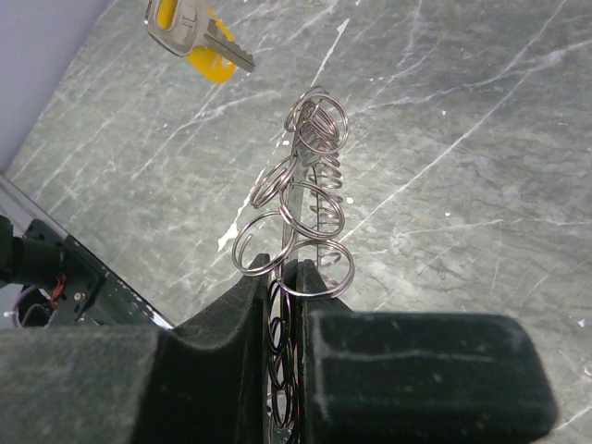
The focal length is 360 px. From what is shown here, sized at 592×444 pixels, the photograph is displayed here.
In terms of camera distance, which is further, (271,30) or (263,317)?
(271,30)

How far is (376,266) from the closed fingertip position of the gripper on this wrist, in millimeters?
224

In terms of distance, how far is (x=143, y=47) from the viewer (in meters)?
0.597

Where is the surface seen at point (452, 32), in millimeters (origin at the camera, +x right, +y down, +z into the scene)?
(163, -203, 392)

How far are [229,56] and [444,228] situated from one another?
270 mm

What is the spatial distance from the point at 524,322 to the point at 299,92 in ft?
1.125

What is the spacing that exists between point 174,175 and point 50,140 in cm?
31.4

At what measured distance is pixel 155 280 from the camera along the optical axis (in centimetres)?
46.0

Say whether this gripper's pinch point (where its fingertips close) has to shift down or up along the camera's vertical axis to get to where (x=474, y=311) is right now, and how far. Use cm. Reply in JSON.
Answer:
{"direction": "down", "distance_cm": 6.3}

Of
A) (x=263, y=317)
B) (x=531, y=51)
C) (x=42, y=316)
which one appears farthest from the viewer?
(x=42, y=316)

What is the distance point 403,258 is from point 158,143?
0.380m

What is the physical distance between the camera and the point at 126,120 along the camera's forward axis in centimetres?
56.5

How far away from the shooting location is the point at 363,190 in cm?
38.4

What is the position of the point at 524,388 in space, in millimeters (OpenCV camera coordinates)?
(19, 14, 31)

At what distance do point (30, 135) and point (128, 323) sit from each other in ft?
1.484

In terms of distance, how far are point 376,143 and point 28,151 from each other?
25.05 inches

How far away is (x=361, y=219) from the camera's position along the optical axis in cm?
37.6

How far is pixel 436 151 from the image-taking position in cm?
36.5

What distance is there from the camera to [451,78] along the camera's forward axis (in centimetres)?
37.9

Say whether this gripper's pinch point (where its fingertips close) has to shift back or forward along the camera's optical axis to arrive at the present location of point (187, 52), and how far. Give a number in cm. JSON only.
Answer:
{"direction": "back", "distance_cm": 2.4}

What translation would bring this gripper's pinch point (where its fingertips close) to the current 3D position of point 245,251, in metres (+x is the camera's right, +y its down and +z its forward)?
(-0.063, 0.020, 0.272)

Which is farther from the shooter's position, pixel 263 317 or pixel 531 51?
pixel 531 51

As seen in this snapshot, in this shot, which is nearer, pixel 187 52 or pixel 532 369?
pixel 532 369

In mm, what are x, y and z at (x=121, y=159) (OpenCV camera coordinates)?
(-274, -90, 546)

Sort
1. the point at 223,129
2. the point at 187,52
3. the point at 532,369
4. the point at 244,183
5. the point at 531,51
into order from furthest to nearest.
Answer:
the point at 223,129 > the point at 244,183 > the point at 531,51 > the point at 187,52 > the point at 532,369

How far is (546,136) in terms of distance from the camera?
330mm

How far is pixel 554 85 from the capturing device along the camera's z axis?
338mm
